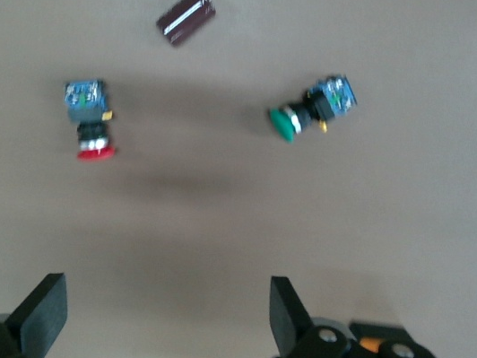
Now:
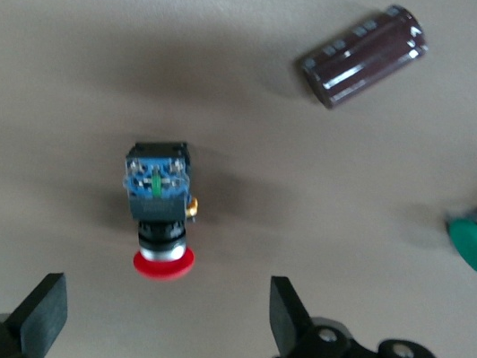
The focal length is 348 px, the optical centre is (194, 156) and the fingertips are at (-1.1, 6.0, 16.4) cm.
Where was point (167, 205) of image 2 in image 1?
[90, 111]
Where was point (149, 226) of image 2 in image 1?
[82, 128]
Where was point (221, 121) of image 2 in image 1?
[121, 64]
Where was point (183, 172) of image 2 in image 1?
[98, 89]
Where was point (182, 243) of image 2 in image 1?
[103, 137]
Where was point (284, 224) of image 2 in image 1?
[168, 124]
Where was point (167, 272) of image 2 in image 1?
[96, 156]
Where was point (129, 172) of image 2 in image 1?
[66, 94]
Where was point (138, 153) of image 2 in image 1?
[71, 82]
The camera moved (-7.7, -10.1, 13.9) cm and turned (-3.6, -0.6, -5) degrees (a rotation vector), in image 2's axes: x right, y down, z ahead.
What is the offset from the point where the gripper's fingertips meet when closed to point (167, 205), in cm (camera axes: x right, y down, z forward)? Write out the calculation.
Same point in image 1: (90, 111)
Lens distortion: small
Corrected for the turn = (90, 111) rotated by (3.6, 0.6, 5) degrees = (98, 80)
Shift in y = 80 - 205 = -125 px
Pixels from centre = 80 - 156 = -76 px
Depth = (focal length * move down - pixels from centre * move ahead) / shift = (348 * (-10.1) - (-76) * 13.9) / (-125) = (-3514.8 - (-1056.4)) / (-125) = -2458.4 / (-125) = 19.7 cm
Right of the camera = (x - centre x) * depth / focal length = (167 - 194) * 19.7 / 348 = -1.5 cm
Down from the camera = (y - centre y) * depth / focal length = (205 - 156) * 19.7 / 348 = 2.8 cm
Offset = (right, down, depth) - fingertips = (-1.5, 2.8, 19.7) - (-1.1, 6.0, 16.4) = (-0.4, -3.2, 3.3) cm
Between the fingers? no
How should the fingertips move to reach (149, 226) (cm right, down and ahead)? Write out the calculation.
Same point in image 1: (82, 128)
Lens distortion: small
Corrected for the turn = (82, 128) rotated by (3.6, 0.6, 5) degrees = (89, 96)
Shift in y = 96 - 226 = -130 px
Pixels from centre = 96 - 156 = -60 px
Depth = (focal length * move down - pixels from centre * move ahead) / shift = (348 * (-10.1) - (-60) * 13.9) / (-130) = (-3514.8 - (-834)) / (-130) = -2680.8 / (-130) = 20.6 cm
Right of the camera = (x - centre x) * depth / focal length = (149 - 194) * 20.6 / 348 = -2.7 cm
Down from the camera = (y - centre y) * depth / focal length = (226 - 156) * 20.6 / 348 = 4.1 cm
Offset = (right, down, depth) - fingertips = (-2.7, 4.1, 20.6) - (-1.1, 6.0, 16.4) = (-1.6, -1.9, 4.2) cm
Between the fingers? no
